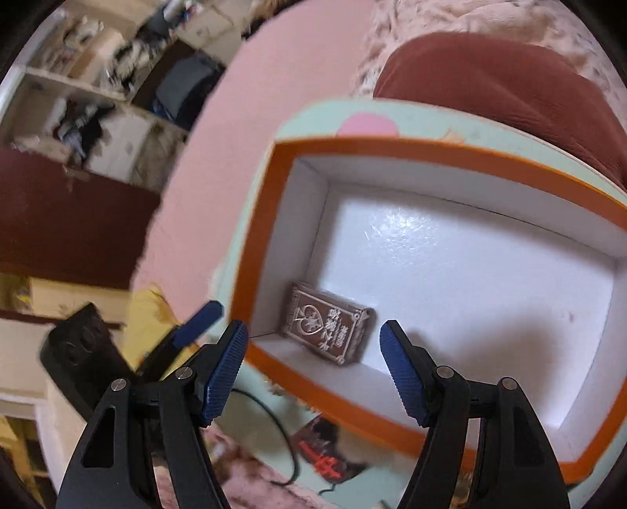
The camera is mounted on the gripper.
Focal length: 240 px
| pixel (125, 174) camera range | 1.214 meters |
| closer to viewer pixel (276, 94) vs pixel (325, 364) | pixel (325, 364) |
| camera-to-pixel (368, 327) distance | 0.146 meters |
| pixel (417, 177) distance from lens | 0.114 meters |
